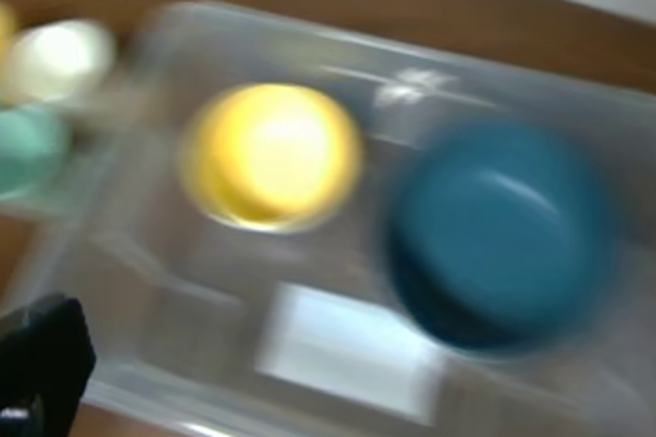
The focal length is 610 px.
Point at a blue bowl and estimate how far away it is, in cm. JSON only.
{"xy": [502, 223], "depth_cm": 45.9}
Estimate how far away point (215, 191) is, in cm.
48.4
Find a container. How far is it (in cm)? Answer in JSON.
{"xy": [268, 356], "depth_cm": 47.8}
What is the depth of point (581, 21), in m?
0.595
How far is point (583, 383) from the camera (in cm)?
45.4
